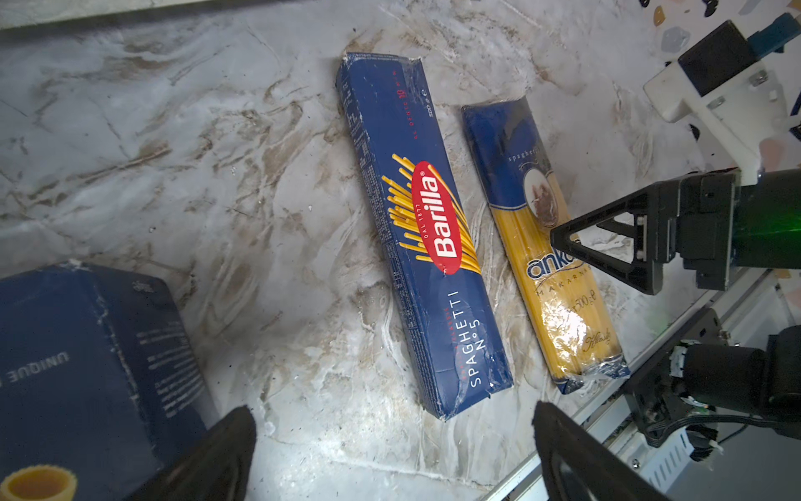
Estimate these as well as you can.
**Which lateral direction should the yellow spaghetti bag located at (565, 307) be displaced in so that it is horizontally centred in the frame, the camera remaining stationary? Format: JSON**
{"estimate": "left"}

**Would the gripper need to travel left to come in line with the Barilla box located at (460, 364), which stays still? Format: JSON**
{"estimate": false}

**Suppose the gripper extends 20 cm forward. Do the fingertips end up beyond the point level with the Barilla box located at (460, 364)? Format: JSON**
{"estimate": true}

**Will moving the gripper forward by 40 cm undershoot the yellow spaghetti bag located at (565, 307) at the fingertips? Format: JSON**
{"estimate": false}

